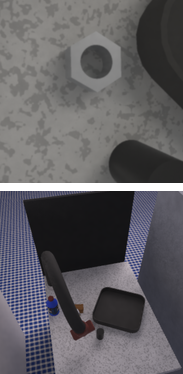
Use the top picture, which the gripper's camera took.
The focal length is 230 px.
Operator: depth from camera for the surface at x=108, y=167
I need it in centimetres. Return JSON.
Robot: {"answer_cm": 19.3}
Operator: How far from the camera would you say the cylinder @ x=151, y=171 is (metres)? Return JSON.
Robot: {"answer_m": 0.142}
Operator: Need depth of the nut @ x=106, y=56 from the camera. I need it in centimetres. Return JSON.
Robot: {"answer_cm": 17.8}
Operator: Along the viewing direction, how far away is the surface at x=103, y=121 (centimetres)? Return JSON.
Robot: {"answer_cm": 19.1}
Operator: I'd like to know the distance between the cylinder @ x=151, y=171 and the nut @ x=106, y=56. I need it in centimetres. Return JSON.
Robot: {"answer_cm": 8.8}
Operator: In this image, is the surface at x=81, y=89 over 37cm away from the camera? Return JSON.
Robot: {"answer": false}
